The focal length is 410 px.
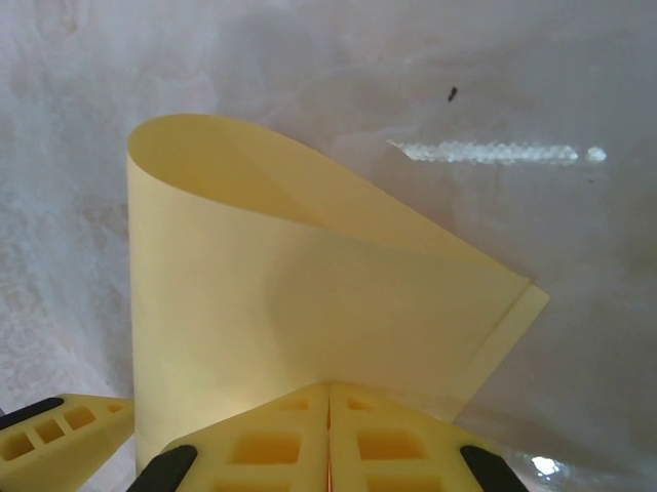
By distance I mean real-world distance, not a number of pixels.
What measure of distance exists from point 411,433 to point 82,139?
167mm

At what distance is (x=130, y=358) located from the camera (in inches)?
7.56

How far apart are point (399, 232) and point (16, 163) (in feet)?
0.762

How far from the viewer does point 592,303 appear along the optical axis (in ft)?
0.220

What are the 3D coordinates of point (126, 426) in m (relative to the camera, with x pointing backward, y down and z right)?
(-0.185, 0.082, -0.093)

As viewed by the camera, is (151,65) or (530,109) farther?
(151,65)

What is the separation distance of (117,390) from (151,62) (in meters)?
0.173

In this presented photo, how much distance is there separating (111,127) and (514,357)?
150 millimetres

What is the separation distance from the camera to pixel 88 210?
0.581 feet

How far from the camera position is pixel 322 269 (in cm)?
8.2

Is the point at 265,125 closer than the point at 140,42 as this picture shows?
Yes

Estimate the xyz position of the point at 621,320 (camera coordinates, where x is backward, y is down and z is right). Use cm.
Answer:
(-6.5, 1.1, 4.8)

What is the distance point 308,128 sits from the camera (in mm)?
93

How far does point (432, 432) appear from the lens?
0.068 metres

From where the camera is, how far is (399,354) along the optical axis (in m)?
0.086

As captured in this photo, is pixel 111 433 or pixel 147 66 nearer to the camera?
pixel 147 66

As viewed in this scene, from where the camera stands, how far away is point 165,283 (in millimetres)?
95
